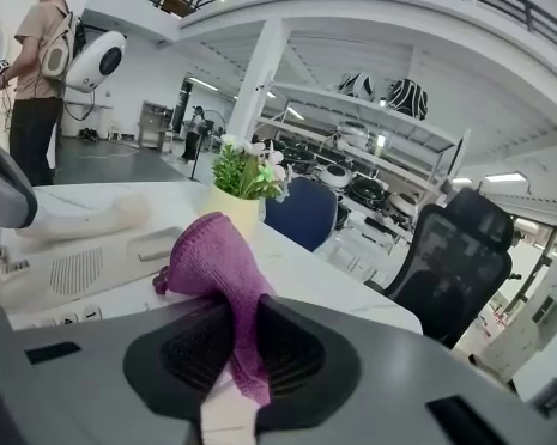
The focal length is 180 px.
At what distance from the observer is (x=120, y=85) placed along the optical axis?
7.921 ft

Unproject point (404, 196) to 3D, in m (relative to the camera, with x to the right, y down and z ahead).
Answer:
(1.116, -0.205, 1.461)

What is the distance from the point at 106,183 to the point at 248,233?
356 mm

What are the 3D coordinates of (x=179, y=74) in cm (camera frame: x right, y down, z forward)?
(-254.6, -396.1, 343.6)

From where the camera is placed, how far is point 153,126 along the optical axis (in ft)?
12.111

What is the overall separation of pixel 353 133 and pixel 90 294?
1.762 m

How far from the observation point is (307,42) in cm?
192.8

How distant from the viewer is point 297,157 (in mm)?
1698

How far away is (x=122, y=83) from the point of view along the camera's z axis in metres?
2.426

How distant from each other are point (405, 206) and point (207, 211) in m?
1.610

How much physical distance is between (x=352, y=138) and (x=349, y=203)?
57.2 cm

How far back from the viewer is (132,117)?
308.8 cm

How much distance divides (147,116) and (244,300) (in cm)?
540.4

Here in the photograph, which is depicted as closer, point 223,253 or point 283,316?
point 283,316

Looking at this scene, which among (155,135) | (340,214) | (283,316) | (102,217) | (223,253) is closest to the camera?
(283,316)

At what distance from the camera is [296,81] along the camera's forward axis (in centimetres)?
320.1

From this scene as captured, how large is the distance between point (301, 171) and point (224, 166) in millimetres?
1507

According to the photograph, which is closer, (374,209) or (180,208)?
(180,208)

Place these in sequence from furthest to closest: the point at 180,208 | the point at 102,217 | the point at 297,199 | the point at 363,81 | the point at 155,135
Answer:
the point at 155,135 > the point at 363,81 > the point at 297,199 > the point at 180,208 > the point at 102,217

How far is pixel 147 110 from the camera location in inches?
130.67

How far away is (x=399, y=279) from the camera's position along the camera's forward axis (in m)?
0.730

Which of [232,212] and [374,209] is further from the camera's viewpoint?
[374,209]

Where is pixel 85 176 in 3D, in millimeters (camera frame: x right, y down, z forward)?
(-2375, -530, 1443)
